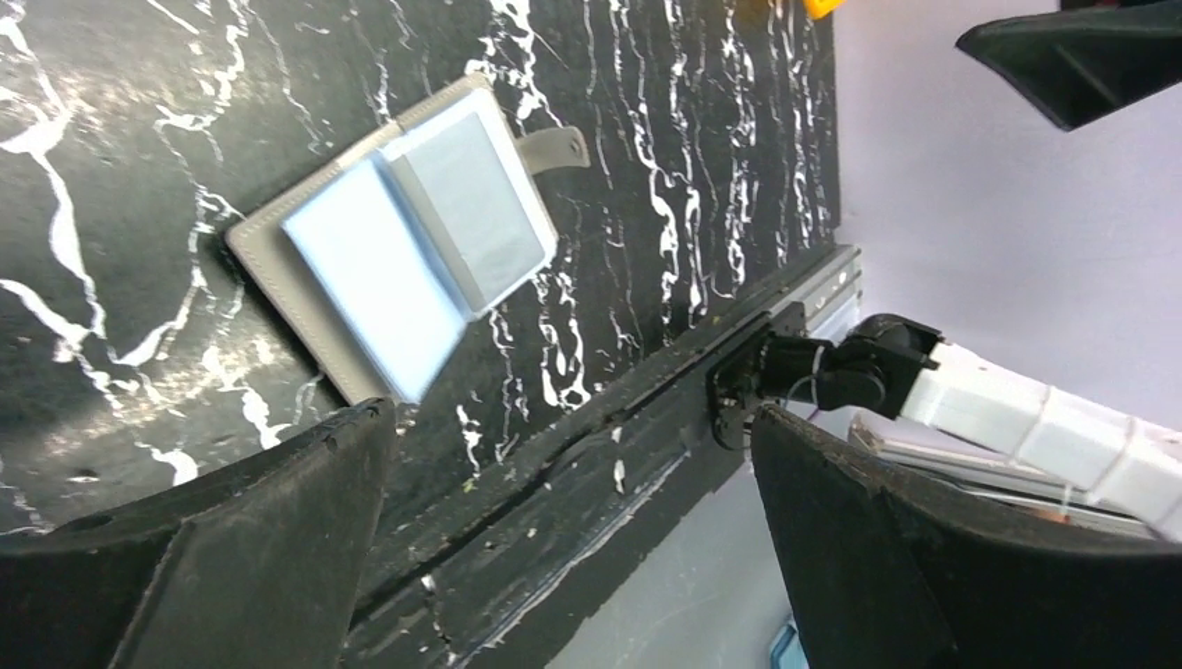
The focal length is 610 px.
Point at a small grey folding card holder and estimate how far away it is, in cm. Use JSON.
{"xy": [384, 254], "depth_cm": 26.3}
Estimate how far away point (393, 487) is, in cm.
30.1
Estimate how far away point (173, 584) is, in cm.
6.8
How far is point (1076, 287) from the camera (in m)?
0.639
